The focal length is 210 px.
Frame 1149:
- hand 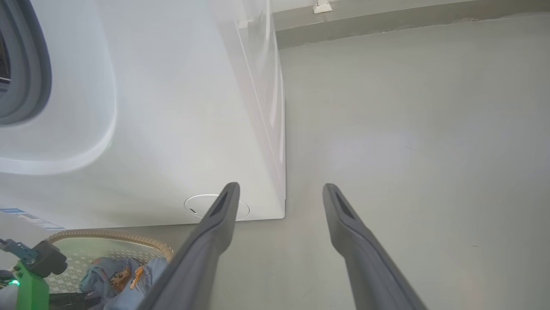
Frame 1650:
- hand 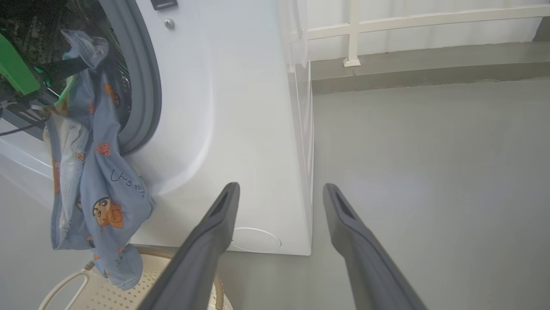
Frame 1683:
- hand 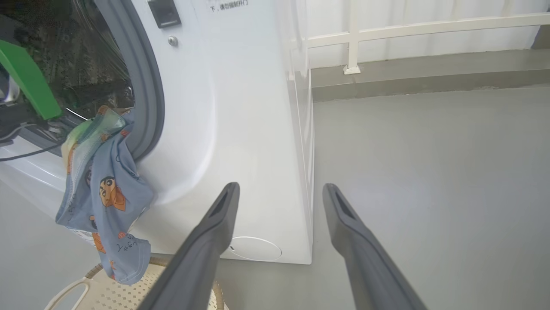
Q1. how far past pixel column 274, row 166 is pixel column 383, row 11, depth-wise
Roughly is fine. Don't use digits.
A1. five hundred thirty-five millimetres

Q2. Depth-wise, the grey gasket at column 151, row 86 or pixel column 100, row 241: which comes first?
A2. the grey gasket at column 151, row 86

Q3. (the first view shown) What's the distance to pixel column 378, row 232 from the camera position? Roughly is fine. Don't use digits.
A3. three hundred fifty-six millimetres

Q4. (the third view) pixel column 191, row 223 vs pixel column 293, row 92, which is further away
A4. pixel column 191, row 223

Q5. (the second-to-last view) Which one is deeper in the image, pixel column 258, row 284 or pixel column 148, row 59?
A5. pixel column 258, row 284

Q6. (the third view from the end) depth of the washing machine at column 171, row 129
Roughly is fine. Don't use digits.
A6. two hundred six millimetres

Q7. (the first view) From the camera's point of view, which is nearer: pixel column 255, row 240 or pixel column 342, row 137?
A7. pixel column 255, row 240

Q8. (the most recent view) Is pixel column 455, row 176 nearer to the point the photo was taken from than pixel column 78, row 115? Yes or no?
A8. no

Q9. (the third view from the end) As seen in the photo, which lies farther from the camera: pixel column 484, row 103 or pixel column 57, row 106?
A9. pixel column 484, row 103

